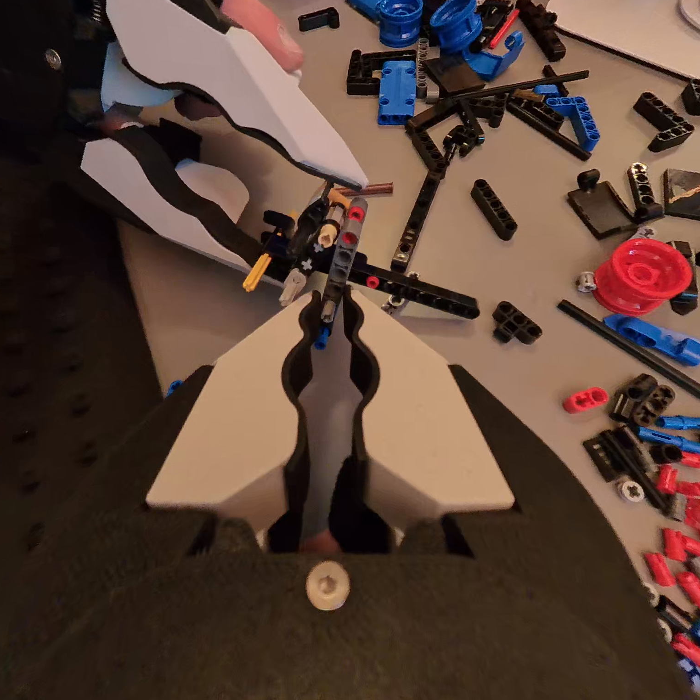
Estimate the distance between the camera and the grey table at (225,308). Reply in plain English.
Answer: From the viewpoint of this photo, the grey table at (225,308) is 19.2 cm away.
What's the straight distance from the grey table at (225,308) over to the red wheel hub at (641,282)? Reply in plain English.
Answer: As the crow flies, the grey table at (225,308) to the red wheel hub at (641,282) is 19.9 cm.
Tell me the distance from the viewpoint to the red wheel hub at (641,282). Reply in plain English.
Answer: The picture puts the red wheel hub at (641,282) at a depth of 17.4 cm.
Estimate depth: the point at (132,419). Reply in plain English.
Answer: Looking through the camera, the point at (132,419) is about 15.5 cm away.
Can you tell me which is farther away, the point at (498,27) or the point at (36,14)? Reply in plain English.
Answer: Between the point at (498,27) and the point at (36,14), the greater distance from the camera belongs to the point at (498,27).
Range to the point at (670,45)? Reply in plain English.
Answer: In this image, the depth of the point at (670,45) is roughly 24.9 cm.
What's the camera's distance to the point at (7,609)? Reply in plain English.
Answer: The scene depth at the point at (7,609) is 12.8 cm.
